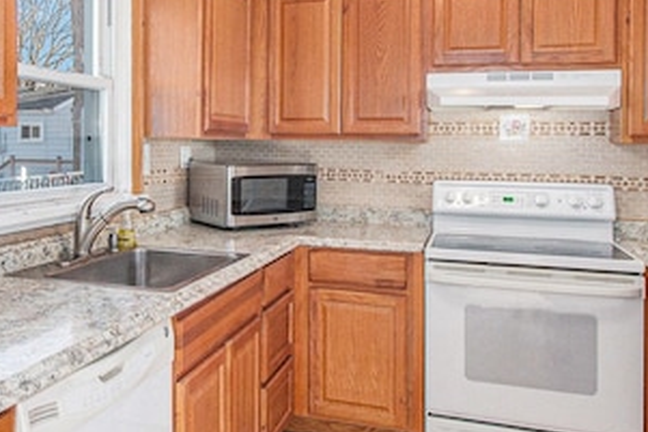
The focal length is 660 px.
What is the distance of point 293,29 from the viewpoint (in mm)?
3081

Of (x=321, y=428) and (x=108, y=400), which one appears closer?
(x=108, y=400)

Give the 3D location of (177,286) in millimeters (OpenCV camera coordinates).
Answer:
(-398, 189, 1755)

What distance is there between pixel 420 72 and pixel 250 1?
0.87 metres

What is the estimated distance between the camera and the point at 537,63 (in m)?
2.88

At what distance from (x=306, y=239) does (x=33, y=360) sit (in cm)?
174

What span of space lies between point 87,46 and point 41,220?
2.62ft

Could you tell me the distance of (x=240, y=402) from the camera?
7.27ft

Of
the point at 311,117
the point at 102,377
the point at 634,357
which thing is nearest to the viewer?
the point at 102,377

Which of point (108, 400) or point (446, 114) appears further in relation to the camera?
point (446, 114)

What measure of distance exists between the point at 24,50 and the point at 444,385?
201 centimetres

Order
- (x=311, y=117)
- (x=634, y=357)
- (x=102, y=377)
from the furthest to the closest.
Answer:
(x=311, y=117)
(x=634, y=357)
(x=102, y=377)

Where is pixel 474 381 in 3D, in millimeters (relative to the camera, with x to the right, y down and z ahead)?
(556, 625, 2712)

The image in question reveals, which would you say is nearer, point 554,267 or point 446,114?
point 554,267

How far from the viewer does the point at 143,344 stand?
4.91 feet

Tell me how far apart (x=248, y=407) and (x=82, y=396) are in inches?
44.1

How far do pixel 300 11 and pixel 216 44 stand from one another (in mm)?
529

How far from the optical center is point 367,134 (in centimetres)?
307

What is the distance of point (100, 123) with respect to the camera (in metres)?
2.55

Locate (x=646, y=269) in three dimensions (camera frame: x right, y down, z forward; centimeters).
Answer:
(113, 18, 258)

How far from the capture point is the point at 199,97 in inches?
104

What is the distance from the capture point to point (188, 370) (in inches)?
70.7

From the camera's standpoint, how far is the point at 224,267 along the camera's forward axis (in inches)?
81.0
